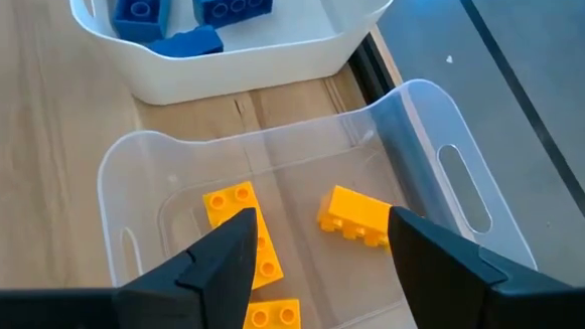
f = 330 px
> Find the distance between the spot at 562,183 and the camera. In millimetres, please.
1343 mm.
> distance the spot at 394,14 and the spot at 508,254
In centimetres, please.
154.4 cm.
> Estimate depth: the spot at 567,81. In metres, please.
1.561 m.
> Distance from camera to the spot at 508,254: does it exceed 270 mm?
Nope.
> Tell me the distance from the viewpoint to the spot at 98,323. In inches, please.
1.4 in.
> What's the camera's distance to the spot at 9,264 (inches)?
7.7 in.
